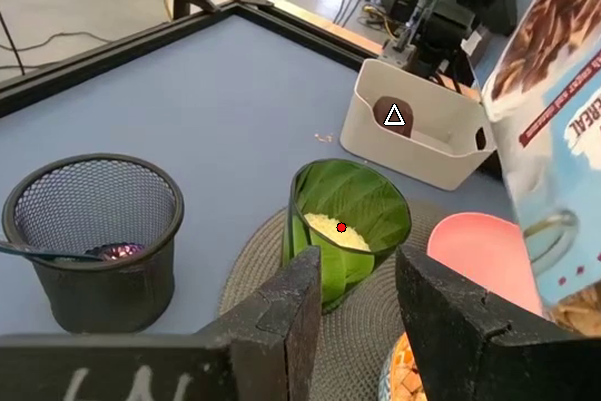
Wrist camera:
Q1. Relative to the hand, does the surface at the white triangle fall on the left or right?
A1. Right.

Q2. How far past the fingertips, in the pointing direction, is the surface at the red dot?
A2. Around 19.2cm to go.

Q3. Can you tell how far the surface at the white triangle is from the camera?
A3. About 48.2cm from the camera.

